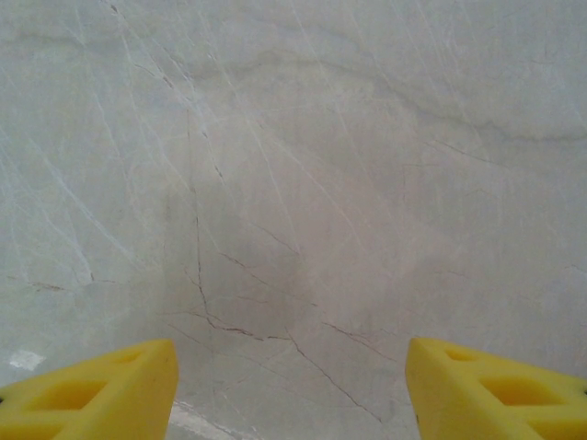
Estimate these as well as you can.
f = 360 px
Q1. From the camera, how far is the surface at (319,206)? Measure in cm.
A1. approx. 15.5 cm

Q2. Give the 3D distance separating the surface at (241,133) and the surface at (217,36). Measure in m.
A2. approx. 0.039 m

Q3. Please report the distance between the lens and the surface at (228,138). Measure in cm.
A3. approx. 14.5 cm

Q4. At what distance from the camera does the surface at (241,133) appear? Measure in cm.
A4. approx. 14.6 cm

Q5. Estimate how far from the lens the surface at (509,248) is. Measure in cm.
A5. approx. 17.9 cm

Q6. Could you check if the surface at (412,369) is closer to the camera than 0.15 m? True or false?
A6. true

